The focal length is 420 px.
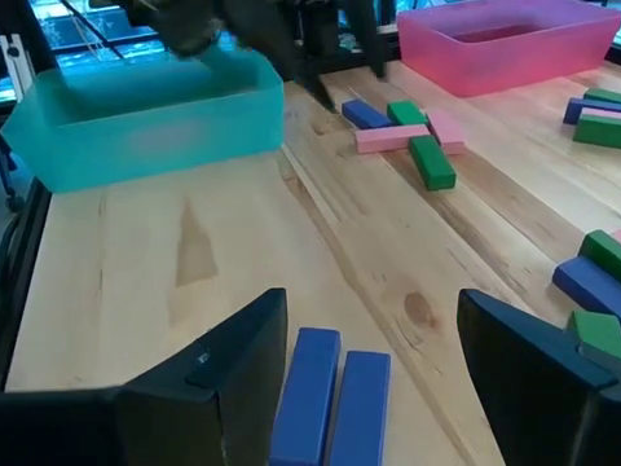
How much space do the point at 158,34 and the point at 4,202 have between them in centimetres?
225.4

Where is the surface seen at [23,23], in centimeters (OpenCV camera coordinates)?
(-31.3, -22.9, 48.4)

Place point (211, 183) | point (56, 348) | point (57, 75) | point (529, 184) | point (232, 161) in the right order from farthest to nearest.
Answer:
point (57, 75) > point (232, 161) > point (211, 183) > point (529, 184) > point (56, 348)

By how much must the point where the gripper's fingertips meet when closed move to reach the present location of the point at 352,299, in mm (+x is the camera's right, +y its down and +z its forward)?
(9, 26, 174)

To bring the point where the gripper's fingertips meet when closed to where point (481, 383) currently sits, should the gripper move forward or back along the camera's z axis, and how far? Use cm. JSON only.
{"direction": "back", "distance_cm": 1.8}

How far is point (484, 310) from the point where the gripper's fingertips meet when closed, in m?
0.027

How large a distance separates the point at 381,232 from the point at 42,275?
26.2 centimetres

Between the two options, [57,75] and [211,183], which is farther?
[57,75]

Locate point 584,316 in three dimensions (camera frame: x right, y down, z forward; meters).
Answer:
(0.160, 0.049, 0.232)

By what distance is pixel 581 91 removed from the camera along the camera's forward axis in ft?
1.632

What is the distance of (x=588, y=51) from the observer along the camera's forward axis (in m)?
0.525

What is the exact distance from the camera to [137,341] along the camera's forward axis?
0.276 metres

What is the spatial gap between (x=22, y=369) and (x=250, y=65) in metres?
0.416

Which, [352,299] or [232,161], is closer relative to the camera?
[352,299]

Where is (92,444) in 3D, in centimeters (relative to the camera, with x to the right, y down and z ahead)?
(-1.9, 1.9, 3.9)

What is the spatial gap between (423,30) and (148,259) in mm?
446

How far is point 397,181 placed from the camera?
0.384 meters

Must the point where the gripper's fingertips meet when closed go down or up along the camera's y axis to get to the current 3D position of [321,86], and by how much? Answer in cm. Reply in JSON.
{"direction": "up", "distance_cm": 11.5}

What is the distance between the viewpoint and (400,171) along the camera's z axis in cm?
39.7

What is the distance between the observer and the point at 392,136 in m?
0.423

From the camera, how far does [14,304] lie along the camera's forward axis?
0.312 m

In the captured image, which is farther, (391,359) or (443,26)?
(443,26)

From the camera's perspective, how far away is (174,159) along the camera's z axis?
0.428 meters

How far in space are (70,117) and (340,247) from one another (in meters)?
0.403

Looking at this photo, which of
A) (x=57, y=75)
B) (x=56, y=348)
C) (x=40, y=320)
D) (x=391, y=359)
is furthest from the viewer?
(x=57, y=75)

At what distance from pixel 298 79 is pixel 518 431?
0.792 feet

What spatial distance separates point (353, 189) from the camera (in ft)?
1.253
